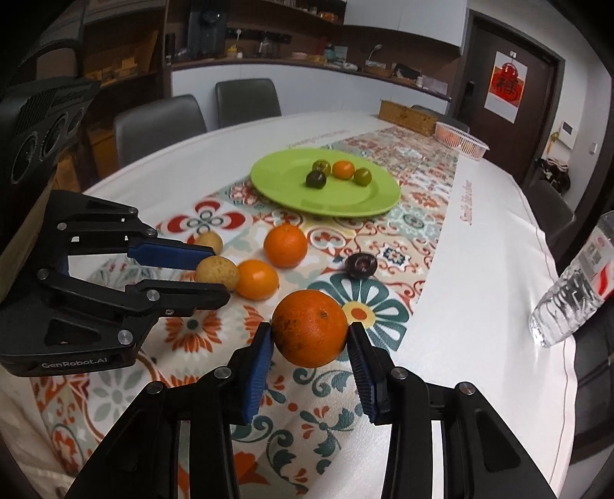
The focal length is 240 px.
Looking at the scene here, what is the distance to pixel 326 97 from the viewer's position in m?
1.522

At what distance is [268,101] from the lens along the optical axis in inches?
40.31

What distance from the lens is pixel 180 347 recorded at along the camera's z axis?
15.2 cm

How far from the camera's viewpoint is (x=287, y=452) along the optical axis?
0.112 meters

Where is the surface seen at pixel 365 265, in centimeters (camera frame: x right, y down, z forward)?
(4.8, 0.1, 20.4)

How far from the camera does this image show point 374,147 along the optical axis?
0.525 meters

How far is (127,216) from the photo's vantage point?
4.58 inches

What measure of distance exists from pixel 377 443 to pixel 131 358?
151mm

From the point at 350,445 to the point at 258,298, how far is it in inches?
5.07

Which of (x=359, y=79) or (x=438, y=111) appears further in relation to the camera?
(x=359, y=79)

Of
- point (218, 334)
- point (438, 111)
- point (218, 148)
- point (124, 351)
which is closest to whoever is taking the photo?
point (124, 351)

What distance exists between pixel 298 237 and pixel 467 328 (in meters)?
0.185

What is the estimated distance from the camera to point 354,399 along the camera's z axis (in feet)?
0.467

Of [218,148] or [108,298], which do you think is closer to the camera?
[108,298]

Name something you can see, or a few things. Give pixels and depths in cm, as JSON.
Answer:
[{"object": "dark purple fruit", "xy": [361, 265], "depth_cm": 20.4}, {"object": "smaller orange", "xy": [257, 279], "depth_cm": 17.8}]

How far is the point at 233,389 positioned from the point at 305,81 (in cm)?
174.3

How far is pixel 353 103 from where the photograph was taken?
1712mm

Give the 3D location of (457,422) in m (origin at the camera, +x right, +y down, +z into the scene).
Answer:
(0.046, 0.049, 0.051)
